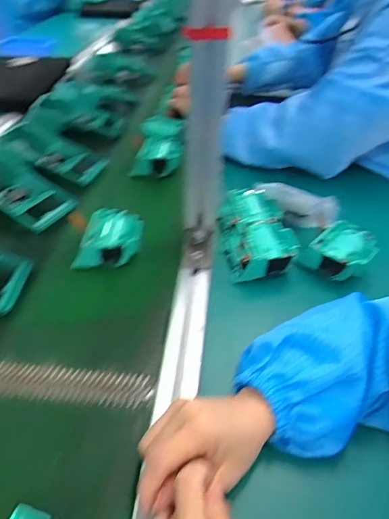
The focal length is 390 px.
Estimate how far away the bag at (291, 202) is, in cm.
57.1
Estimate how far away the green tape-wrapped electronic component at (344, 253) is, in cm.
49.5
